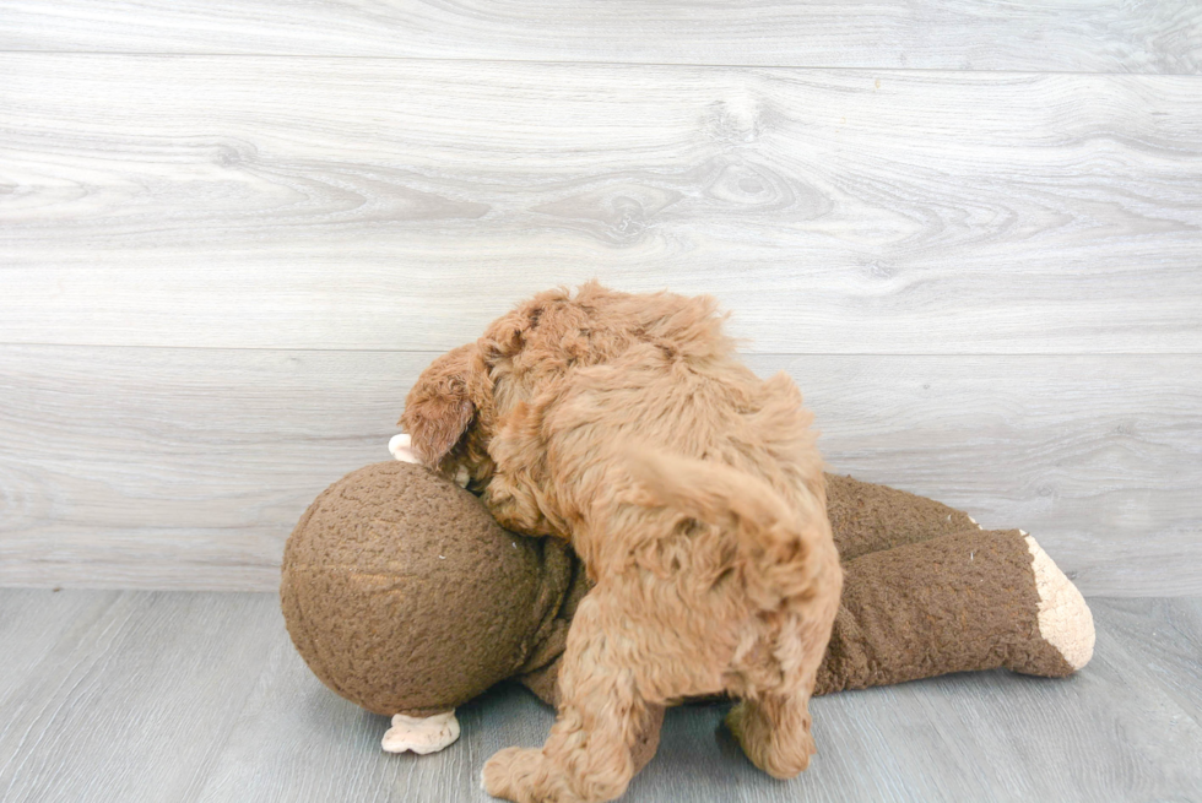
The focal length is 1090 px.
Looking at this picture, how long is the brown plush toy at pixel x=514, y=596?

approximately 43.0 cm

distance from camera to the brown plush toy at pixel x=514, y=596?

approximately 58.1 cm

